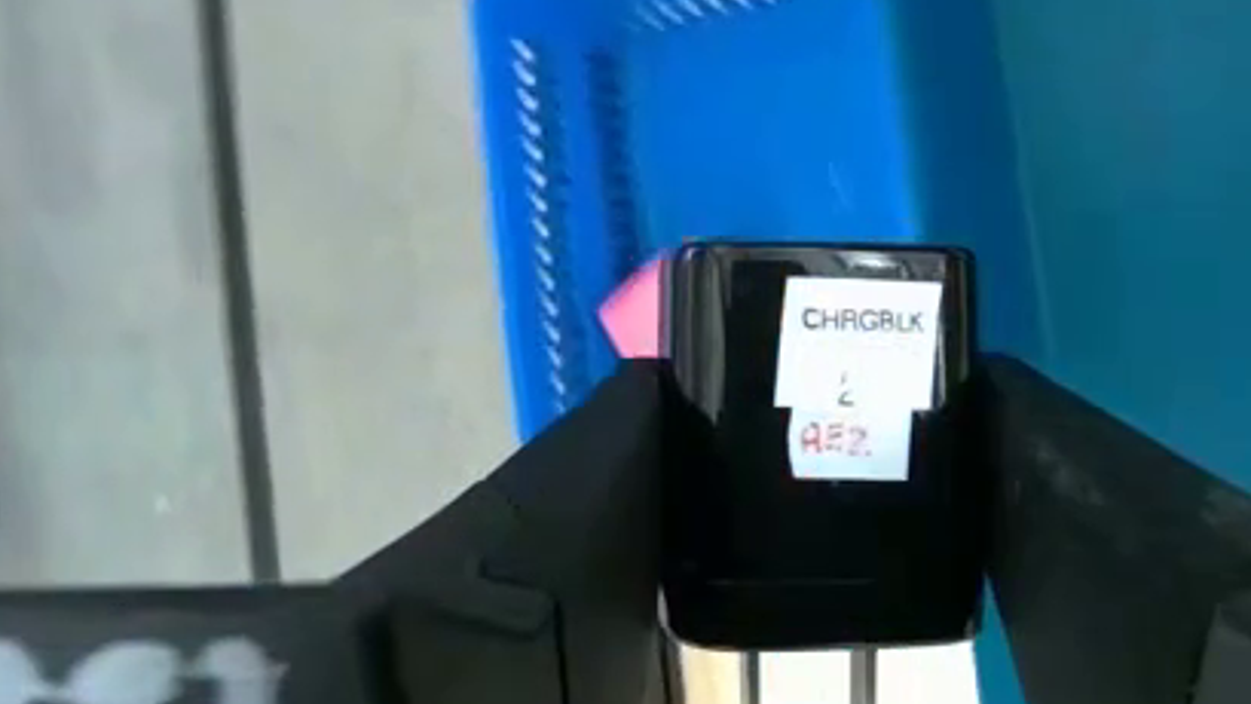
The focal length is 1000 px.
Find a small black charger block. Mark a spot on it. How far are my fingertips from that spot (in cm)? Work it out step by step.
Where the fingertips would meet: at (830, 404), depth ≈ 11.0 cm
Small black charger block: at (824, 442), depth ≈ 9.3 cm
Forward = object depth - fingertip depth = 9.3 - 11.0 = -1.7 cm
Right of the fingertips ≈ -0.2 cm
Down from the fingertips ≈ 0.1 cm
Distance = √(forward² + right² + down²) = √((-1.7)² + (-0.2)² + 0.1²) = 1.7 cm
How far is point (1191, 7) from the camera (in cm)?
21.9
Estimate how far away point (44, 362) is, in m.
1.78
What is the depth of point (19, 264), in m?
1.79
